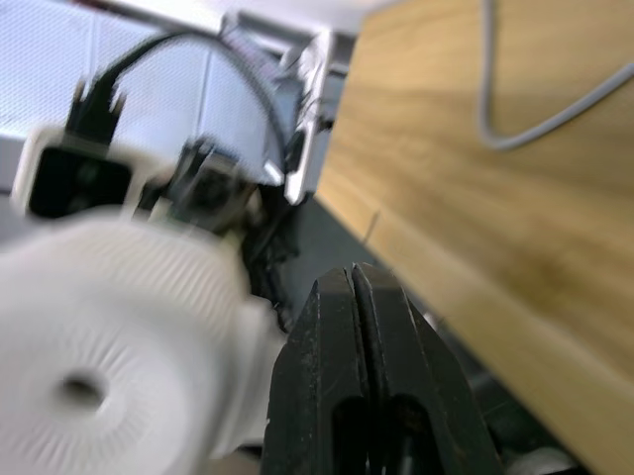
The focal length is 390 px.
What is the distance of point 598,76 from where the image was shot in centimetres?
22.6

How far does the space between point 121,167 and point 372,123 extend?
405mm

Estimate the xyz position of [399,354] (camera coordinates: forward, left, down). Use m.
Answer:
(0.064, -0.014, 0.019)

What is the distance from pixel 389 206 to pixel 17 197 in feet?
1.176

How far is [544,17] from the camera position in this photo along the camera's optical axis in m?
0.273

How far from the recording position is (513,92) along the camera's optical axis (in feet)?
0.957

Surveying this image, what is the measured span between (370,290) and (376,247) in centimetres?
39.3

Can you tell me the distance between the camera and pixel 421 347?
6.6 cm

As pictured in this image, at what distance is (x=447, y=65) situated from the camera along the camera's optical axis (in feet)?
1.245

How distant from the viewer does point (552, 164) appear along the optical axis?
0.821 ft

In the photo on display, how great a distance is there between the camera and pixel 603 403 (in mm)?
201

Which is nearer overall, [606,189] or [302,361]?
[302,361]

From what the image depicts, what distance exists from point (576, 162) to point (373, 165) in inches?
11.48

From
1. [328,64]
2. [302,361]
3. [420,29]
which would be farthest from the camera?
[328,64]

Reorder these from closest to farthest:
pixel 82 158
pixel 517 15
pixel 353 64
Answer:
pixel 82 158 < pixel 517 15 < pixel 353 64

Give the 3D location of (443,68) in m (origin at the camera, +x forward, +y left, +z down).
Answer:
(0.387, -0.128, -0.175)

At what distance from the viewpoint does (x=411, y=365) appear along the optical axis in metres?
0.062

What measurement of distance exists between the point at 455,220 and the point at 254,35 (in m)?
0.880

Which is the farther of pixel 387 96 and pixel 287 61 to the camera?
pixel 287 61

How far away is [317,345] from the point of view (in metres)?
0.065

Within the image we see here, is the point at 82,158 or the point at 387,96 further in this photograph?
the point at 387,96

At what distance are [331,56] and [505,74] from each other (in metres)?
0.626

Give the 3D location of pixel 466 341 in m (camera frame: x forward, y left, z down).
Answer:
(0.303, -0.117, 0.080)
